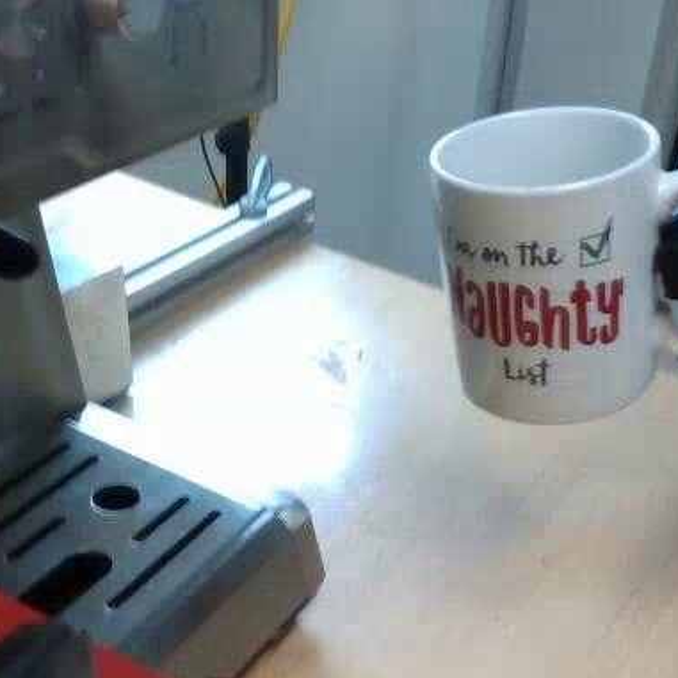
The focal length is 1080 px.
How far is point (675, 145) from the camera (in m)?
1.39
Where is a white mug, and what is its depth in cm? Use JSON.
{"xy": [552, 198], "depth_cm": 35.1}
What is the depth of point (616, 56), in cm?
125.2
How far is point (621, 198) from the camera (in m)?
0.36
